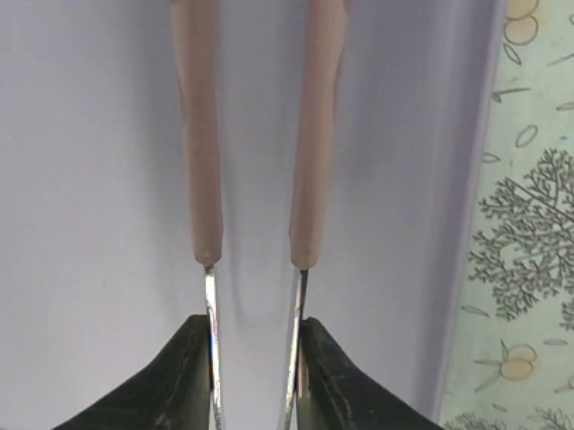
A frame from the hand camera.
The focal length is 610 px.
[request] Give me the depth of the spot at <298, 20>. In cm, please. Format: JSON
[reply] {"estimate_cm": 16.8}
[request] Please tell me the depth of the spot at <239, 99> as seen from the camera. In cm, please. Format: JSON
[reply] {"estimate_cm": 17.8}
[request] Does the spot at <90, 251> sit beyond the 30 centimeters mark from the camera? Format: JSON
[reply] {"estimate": false}
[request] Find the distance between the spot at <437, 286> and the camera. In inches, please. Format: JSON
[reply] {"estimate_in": 7.8}
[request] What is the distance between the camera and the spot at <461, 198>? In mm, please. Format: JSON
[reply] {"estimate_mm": 183}
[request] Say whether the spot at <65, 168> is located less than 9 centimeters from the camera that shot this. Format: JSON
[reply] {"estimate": false}
